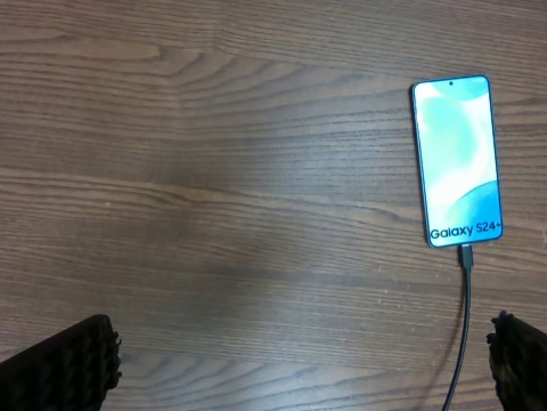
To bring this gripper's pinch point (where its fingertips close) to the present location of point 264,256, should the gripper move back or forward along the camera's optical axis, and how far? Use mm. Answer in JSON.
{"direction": "forward", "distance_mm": 256}

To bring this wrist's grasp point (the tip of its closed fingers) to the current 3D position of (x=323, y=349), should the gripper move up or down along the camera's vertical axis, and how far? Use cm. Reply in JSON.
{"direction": "down", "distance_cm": 10.6}

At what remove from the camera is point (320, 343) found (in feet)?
1.171

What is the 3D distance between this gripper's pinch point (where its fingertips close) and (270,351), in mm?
282

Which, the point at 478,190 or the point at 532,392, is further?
the point at 478,190

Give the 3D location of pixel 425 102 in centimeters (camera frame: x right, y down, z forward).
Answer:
(14.1, -9.6, 33.5)

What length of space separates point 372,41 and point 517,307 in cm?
30.0

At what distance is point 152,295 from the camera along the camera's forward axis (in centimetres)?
35.1

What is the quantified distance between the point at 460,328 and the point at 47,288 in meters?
0.398

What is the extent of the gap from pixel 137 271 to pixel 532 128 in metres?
0.404

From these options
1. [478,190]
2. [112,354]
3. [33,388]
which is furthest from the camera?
[478,190]

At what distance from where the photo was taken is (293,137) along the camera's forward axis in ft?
1.127

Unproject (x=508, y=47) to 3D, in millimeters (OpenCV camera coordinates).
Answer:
(227, -153, 342)

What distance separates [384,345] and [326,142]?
206mm

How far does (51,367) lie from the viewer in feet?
0.240

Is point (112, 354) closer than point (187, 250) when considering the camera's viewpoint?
Yes

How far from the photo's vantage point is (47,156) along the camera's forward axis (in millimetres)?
342

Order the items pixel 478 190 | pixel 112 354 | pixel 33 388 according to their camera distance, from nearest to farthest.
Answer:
pixel 33 388 < pixel 112 354 < pixel 478 190

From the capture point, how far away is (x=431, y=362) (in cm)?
36.0

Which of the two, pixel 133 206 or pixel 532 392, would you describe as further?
pixel 133 206

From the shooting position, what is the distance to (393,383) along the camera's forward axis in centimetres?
36.1

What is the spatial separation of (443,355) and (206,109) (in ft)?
1.090

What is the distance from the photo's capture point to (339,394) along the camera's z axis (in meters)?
0.361

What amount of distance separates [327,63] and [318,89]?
2.6cm

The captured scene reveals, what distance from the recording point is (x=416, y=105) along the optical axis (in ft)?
1.100

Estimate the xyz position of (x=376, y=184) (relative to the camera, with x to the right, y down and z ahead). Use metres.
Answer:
(0.098, -0.020, 0.348)

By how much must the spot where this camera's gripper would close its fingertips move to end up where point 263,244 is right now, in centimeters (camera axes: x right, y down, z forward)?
(-1.3, 0.3, 25.5)
